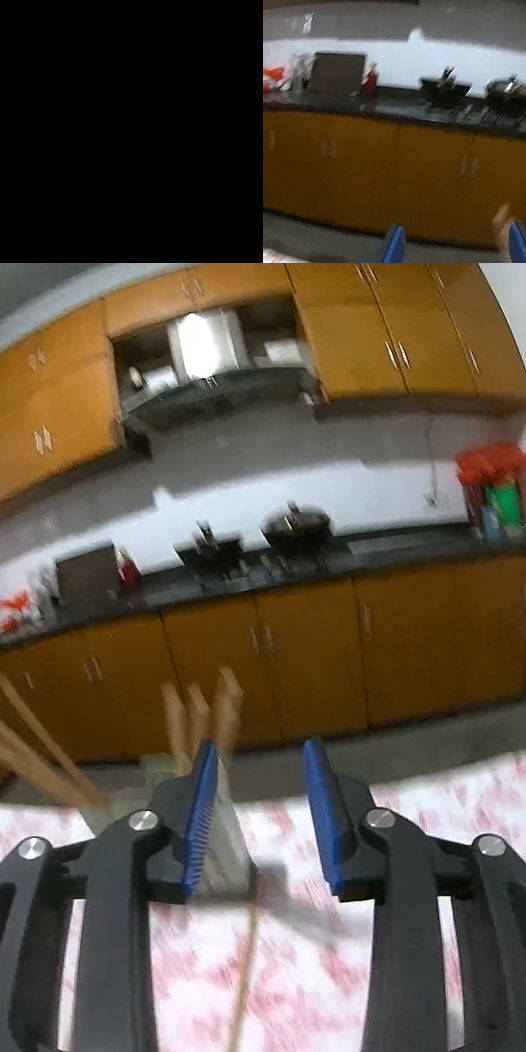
As far as I can tell, the dark counter at (413, 118) is 4.6 ft from the camera.
The distance from the camera to the spot at (324, 122) is 4.9 ft.
The distance from the camera to the spot at (347, 256) comes out to 4.6 ft.
The depth at the spot at (328, 136) is 5.0 ft.
The distance from the spot at (347, 256) to the dark counter at (413, 118) is 2.7 ft.
The estimated depth of the spot at (411, 225) from the camera is 5.0 ft.
A straight line from the spot at (411, 225) to the spot at (338, 222) would be 1.5 ft long.
